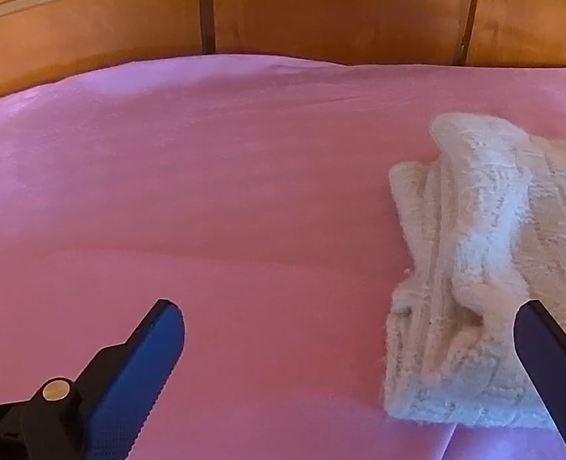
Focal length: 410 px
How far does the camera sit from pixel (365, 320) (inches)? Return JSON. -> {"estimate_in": 9.2}
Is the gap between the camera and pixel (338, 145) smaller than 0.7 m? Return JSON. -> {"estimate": true}
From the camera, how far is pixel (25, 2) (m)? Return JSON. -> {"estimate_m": 0.411}
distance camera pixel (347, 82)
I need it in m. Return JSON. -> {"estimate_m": 0.459}
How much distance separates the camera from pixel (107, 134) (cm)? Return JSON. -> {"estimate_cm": 38.6}
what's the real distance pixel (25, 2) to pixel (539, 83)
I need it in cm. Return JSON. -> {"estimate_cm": 74.6}
